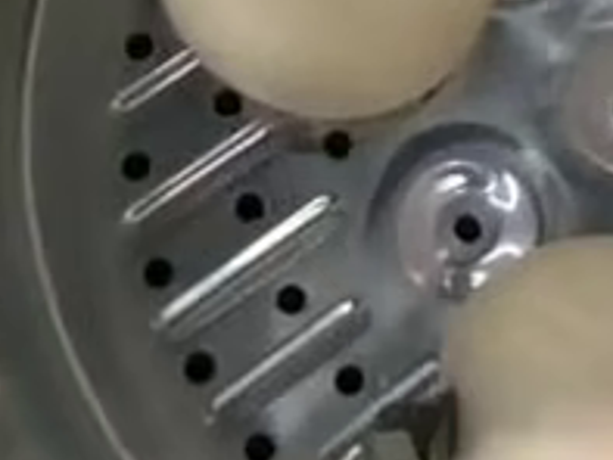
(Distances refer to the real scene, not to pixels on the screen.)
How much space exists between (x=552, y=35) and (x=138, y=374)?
124 mm

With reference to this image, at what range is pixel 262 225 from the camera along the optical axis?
0.810 ft

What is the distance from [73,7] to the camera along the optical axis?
9.88 inches

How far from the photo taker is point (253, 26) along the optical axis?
0.706 feet

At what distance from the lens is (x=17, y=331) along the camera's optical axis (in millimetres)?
221

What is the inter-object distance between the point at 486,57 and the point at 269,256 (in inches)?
2.75

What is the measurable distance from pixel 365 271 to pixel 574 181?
0.177ft

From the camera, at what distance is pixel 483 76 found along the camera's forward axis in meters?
0.243

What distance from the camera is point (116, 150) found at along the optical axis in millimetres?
250

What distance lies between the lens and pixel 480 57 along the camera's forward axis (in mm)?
244

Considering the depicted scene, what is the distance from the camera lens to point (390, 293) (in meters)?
0.241

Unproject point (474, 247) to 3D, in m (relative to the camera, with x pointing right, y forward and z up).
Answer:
(0.040, 0.239, -0.004)

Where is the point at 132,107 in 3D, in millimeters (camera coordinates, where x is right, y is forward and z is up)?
(-38, 251, 29)

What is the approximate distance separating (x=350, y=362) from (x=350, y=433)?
16 mm

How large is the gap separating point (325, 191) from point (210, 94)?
35 millimetres

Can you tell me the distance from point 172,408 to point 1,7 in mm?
93

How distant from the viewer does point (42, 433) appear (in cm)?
20.4

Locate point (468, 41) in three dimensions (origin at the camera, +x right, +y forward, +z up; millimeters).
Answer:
(36, 226, 42)
